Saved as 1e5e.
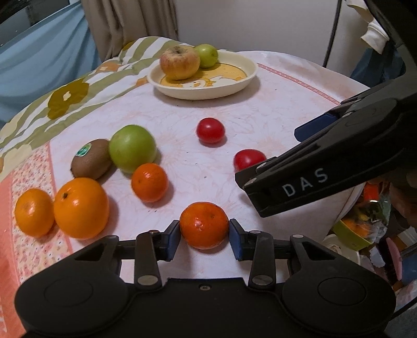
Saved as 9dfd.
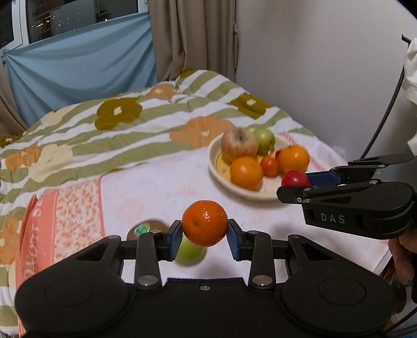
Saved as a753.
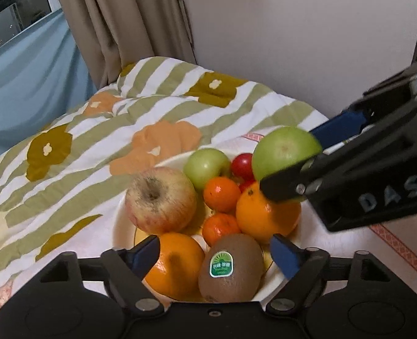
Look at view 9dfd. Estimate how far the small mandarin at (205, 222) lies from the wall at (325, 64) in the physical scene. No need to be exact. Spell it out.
one thousand fifty-three millimetres
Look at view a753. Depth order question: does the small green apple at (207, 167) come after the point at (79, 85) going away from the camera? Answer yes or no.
no
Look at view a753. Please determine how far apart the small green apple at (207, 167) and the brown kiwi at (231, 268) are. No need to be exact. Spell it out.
one hundred nineteen millimetres
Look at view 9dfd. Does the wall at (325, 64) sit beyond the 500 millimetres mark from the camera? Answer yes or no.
yes
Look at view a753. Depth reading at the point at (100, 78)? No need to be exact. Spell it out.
one thousand ninety-five millimetres
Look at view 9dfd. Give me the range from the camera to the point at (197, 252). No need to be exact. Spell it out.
two hundred thirty-eight millimetres
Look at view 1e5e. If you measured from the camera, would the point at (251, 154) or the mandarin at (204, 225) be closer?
the mandarin at (204, 225)
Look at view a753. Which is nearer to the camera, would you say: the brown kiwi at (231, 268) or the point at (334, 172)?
the point at (334, 172)
